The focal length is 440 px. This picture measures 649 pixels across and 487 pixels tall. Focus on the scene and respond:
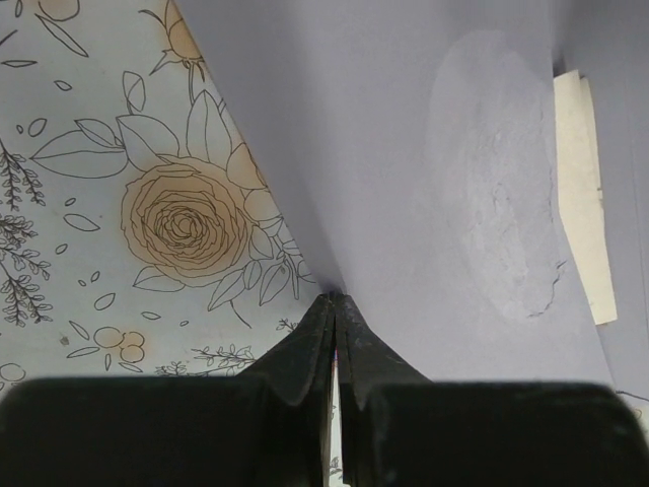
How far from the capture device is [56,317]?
14.6 cm

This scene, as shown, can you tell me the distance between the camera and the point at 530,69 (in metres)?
0.12

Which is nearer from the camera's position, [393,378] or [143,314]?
[393,378]

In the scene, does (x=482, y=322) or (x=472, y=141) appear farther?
(x=482, y=322)

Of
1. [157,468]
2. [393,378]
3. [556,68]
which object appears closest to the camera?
[157,468]

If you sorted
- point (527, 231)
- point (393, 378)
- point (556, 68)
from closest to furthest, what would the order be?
point (393, 378) → point (556, 68) → point (527, 231)

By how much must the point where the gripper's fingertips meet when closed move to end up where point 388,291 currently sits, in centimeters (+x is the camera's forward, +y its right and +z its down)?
(0.1, 1.8, -0.4)

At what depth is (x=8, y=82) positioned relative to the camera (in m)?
0.12

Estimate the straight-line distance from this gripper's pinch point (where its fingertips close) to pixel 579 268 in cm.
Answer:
8.7

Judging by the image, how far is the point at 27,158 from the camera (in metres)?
0.12

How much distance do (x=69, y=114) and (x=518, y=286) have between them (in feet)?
0.49

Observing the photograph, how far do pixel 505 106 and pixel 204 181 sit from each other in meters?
0.09

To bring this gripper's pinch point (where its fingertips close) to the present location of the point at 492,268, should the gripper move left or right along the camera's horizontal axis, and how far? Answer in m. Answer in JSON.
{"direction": "right", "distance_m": 0.054}

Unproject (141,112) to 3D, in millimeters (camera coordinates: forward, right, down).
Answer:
(122, -50, -36)

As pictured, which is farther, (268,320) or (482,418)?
(268,320)

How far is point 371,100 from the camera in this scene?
0.406ft

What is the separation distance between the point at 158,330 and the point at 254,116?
80 millimetres

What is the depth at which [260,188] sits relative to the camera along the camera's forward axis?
0.13m

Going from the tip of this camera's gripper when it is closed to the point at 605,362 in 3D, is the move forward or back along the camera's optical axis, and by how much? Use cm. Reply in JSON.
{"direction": "forward", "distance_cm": 2.1}

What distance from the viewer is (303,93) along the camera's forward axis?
0.400 ft

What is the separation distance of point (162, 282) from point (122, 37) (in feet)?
0.24

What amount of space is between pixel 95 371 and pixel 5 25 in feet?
0.36

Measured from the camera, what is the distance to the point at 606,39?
0.393ft

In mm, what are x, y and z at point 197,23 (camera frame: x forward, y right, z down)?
(114, -33, -57)

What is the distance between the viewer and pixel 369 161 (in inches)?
5.15

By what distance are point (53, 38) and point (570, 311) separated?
0.18 meters

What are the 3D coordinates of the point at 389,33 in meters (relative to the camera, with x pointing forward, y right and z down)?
(0.117, 0.018, -0.056)
